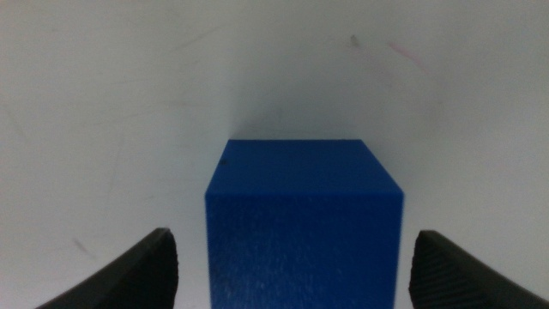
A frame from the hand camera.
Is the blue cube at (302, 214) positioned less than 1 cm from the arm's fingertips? No
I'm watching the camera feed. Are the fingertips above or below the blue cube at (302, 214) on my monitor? Below
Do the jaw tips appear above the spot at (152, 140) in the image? No
